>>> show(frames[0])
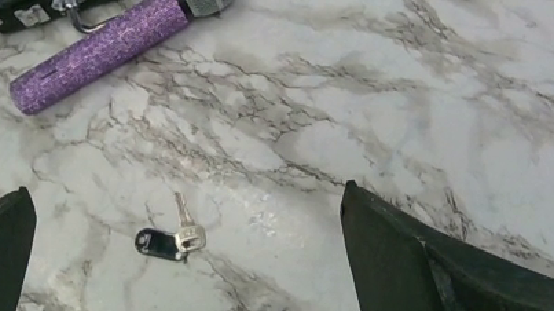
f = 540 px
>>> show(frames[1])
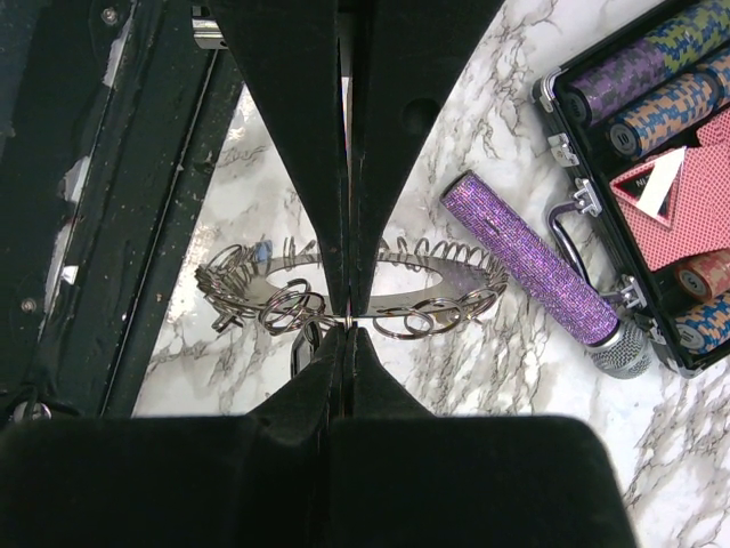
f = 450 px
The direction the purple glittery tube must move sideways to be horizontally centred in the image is left.
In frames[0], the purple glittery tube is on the left.
